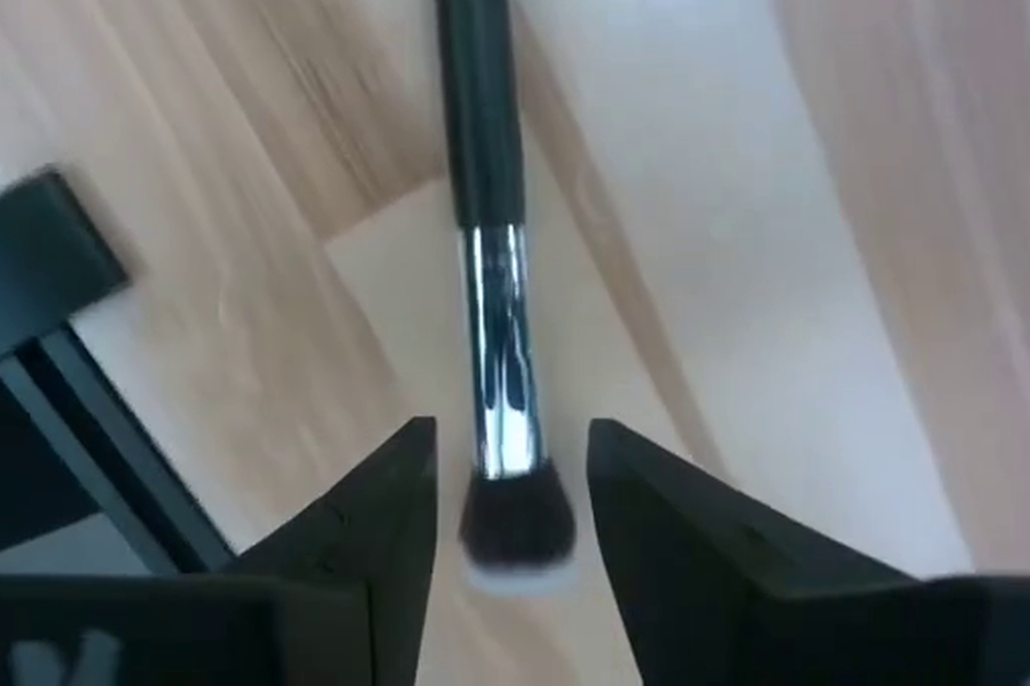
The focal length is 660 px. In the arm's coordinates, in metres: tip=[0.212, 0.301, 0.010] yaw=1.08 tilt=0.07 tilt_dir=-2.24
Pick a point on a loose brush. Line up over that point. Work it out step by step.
Loose brush: at (489, 264)
Spot straight below the gripper: (513, 420)
Offset right in the picture ≈ -0.004 m
Offset up in the picture ≈ 0.027 m
Picture right, in the arm's axes = (cos(yaw), sin(yaw)) = (cos(1.08), sin(1.08)) = (0.471, 0.882)
Picture up, in the arm's axes = (-sin(yaw), cos(yaw)) = (-0.882, 0.471)
Move = offset right * picture right + offset up * picture up = -0.004 * (0.471, 0.882) + 0.027 * (-0.882, 0.471) = (-0.026, 0.009) m
Goal = tip + move = (0.212, 0.301) + (-0.026, 0.009) = (0.186, 0.310) m
Length of the move = sqrt((-0.026)^2 + 0.009^2) = 0.028 m
Lined up already (within 0.02 m)? 0.028 >= 0.02, so no
